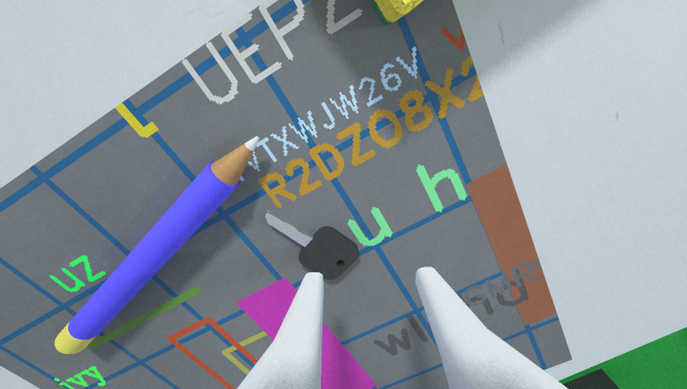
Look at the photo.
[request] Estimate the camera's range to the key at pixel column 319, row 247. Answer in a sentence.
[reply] It's 5.0 in away.
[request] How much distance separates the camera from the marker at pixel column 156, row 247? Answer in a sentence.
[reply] The depth is 4.4 in.
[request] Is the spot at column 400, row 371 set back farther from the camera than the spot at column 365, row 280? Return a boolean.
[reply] True
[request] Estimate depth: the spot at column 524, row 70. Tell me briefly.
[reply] 4.1 in, roughly.
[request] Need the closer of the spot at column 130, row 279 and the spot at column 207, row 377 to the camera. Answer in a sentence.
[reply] The spot at column 130, row 279 is closer.
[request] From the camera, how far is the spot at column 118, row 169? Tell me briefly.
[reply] Depth: 4.4 in.
